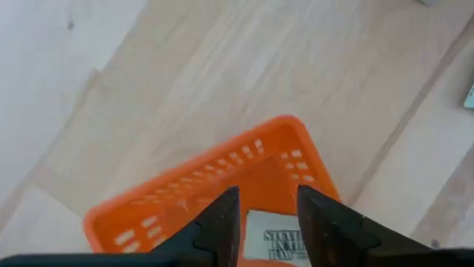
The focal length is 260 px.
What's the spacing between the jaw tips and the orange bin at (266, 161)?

approximately 6.2 centimetres

